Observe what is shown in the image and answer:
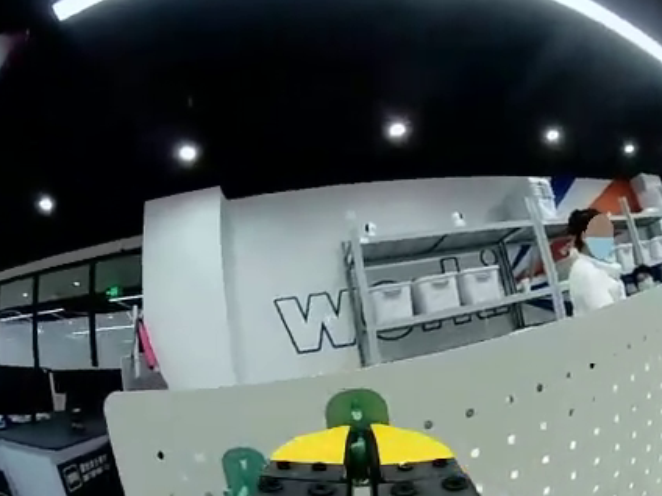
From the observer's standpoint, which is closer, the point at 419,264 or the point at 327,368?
the point at 327,368

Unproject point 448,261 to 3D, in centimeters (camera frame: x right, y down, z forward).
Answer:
(105.2, 11.0, 282.2)

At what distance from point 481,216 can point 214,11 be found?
2896 mm

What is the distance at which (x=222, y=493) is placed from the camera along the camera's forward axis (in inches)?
5.44

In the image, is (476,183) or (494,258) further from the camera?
(476,183)

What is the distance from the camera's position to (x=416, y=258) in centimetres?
274.7

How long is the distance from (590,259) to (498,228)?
1.13m

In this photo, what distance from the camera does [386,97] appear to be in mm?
2534

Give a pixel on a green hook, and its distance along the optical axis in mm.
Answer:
[356, 407], 119 mm

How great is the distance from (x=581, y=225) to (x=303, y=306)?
2075 millimetres

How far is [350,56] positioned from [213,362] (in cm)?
244.2

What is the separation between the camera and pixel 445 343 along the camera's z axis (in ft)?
8.36

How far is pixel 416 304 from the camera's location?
2.18 metres

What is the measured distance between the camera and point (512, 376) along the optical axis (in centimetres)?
16.3

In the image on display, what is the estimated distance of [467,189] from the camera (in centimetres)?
310.9

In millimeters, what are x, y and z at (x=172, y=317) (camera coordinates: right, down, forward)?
(-1214, 505, 2269)

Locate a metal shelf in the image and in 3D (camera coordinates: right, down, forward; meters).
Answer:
(436, 317), at (0.693, 0.454, 2.064)

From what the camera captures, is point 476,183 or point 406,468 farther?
point 476,183

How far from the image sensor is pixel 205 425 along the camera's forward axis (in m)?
0.15
